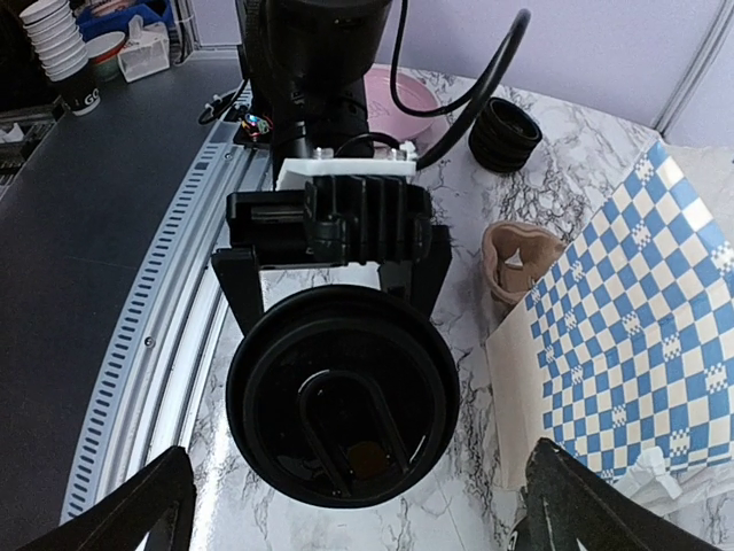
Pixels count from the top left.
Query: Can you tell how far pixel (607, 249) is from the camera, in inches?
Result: 7.6 in
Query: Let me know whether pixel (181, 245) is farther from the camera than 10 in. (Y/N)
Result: Y
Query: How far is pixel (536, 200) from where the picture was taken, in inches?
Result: 19.5 in
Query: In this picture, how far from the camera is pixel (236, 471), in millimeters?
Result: 315 mm
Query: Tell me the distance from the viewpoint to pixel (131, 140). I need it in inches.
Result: 21.2 in
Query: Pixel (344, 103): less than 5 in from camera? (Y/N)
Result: N
